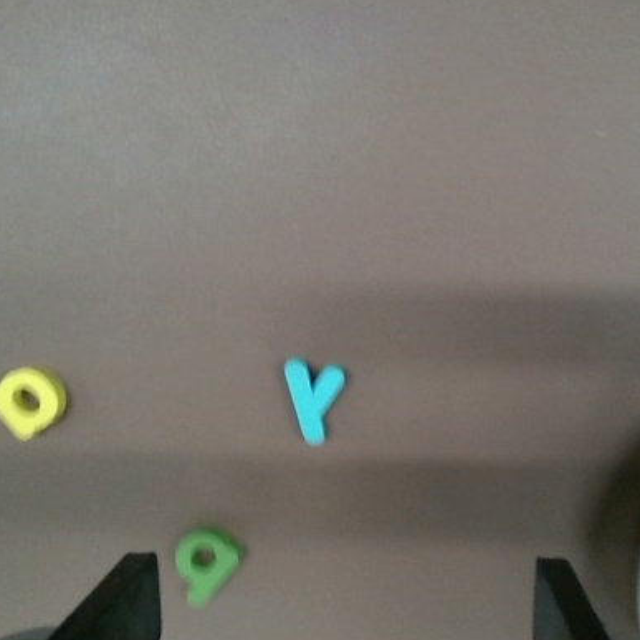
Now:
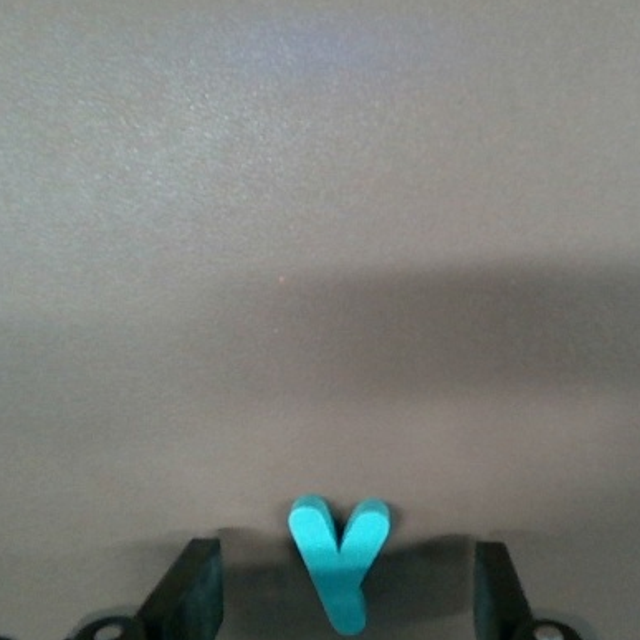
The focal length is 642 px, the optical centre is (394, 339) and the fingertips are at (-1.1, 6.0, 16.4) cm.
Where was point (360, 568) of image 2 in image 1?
[324, 404]
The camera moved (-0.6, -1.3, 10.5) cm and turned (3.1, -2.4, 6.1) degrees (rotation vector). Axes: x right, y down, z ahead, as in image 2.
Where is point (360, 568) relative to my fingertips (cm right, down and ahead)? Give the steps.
Same point in image 1: (324, 404)
Lens distortion: small
Corrected for the turn = (324, 404) rotated by (-3.1, 2.4, -6.1) degrees = (360, 445)
Disparity in y = 445 - 568 = -123 px
Pixels from centre = 445 - 339 = 106 px
Depth = (focal length × move down - pixels from centre × move ahead) / disparity = (642 × (-1.3) - 106 × 10.5) / (-123) = (-834.6 - 1113) / (-123) = -1947.6 / (-123) = 15.8 cm
Right of the camera = (x - centre x) × depth / focal length = (360 - 394) × 15.8 / 642 = -0.8 cm
Down from the camera = (y - centre y) × depth / focal length = (568 - 339) × 15.8 / 642 = 5.6 cm
From the fingertips = (right, down, depth) - fingertips = (-0.8, 5.6, 15.8) - (-1.1, 6.0, 16.4) = (0.3, -0.4, -0.6) cm
Between the fingers? yes
